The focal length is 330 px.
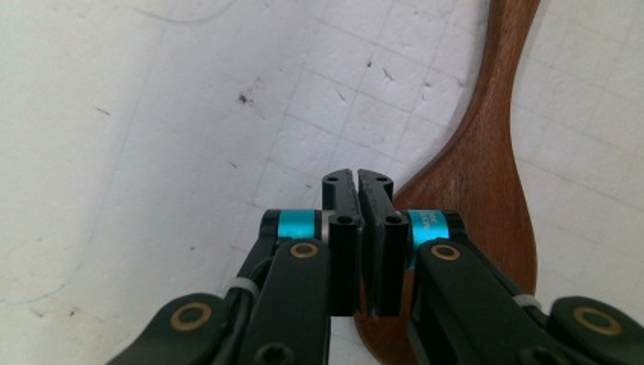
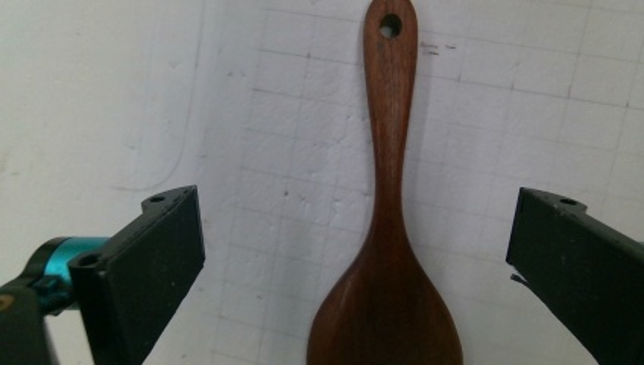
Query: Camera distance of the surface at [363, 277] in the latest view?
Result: 0.151 metres
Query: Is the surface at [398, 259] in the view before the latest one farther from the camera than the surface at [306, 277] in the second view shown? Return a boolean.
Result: False
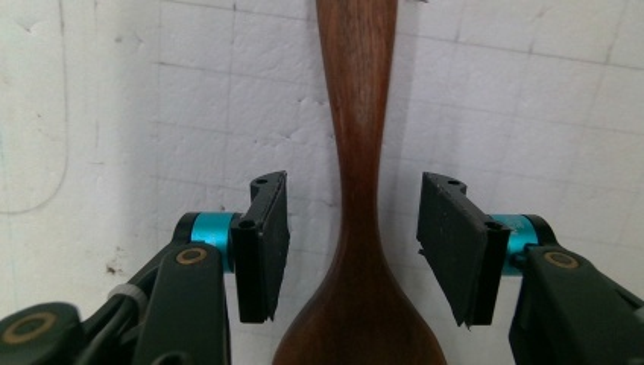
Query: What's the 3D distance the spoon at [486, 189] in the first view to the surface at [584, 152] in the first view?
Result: 0.049 metres
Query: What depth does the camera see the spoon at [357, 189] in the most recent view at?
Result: 0.091 metres
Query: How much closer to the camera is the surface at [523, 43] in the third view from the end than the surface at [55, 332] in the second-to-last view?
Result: 0.060 metres
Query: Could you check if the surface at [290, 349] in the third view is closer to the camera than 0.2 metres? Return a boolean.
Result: True
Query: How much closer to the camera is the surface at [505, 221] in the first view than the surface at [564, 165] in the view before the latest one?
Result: 0.023 metres
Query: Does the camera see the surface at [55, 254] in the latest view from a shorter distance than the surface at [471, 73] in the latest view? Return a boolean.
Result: False
